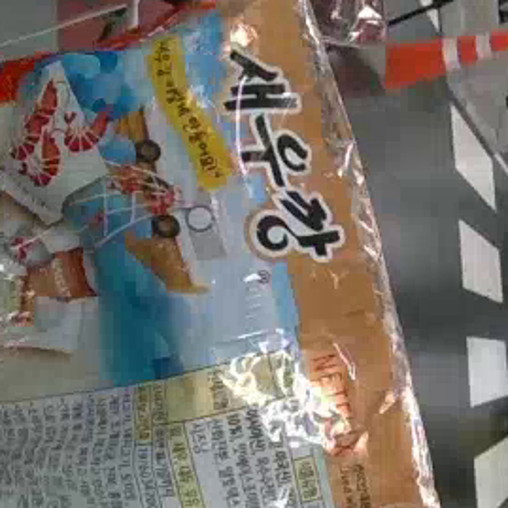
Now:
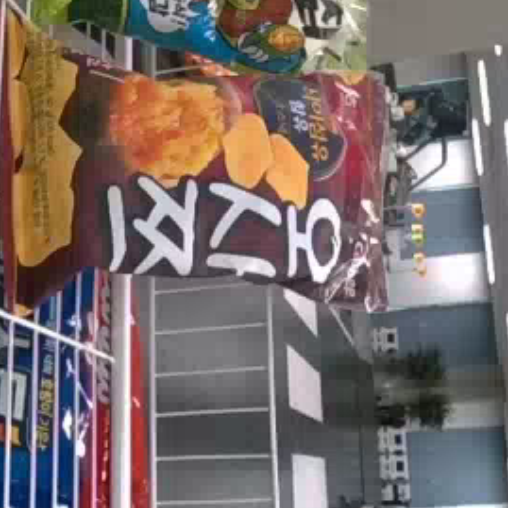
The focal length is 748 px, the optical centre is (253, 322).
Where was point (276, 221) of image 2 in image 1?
out of view
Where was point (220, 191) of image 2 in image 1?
out of view
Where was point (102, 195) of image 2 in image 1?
out of view
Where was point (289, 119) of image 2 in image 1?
out of view
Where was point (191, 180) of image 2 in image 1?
out of view
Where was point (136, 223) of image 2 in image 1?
out of view
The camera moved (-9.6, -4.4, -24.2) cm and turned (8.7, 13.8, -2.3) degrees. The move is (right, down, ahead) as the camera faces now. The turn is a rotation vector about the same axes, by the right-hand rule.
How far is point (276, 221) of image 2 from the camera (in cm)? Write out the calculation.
In image 1: out of view, so can't triangulate
Estimated depth ≈ 40.6 cm
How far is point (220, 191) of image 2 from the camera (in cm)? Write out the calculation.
In image 1: out of view, so can't triangulate
Estimated depth ≈ 38.7 cm
